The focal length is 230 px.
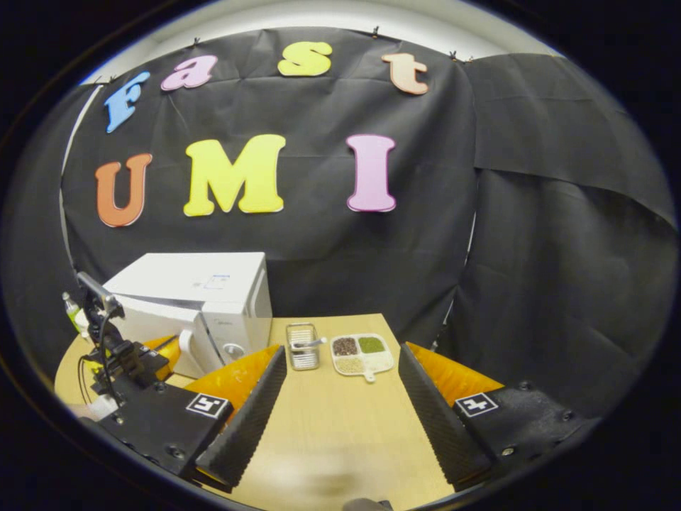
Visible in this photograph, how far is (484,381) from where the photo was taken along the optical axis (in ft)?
0.258

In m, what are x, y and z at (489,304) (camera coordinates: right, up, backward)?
(0.586, -0.210, -0.730)

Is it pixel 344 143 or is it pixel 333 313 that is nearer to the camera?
pixel 344 143

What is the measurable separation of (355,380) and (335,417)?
5.16 inches

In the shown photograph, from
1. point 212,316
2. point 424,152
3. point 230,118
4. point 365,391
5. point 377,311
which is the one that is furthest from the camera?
point 377,311

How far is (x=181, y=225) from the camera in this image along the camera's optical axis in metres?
0.651

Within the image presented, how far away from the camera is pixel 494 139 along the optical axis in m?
0.625

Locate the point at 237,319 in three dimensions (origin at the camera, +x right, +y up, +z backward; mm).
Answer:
(-188, -133, -371)

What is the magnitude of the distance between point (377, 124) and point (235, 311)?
78.5 centimetres

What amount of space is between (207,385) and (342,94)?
0.912 meters

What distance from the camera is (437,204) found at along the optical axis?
2.623ft

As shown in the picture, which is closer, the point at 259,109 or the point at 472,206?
the point at 259,109

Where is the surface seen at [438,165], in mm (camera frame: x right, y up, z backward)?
(379, 396, -752)

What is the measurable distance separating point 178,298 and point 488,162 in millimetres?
1095

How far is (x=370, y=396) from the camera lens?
430 mm

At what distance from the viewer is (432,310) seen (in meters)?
0.949

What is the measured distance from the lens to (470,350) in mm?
789

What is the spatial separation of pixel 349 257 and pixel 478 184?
2.124 ft

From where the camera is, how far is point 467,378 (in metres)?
0.085

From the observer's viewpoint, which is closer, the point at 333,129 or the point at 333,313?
the point at 333,129

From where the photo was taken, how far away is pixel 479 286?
2.603ft

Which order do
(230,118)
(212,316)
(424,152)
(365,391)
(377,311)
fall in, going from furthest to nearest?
(377,311) → (424,152) → (230,118) → (365,391) → (212,316)

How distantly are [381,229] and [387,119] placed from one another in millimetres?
471
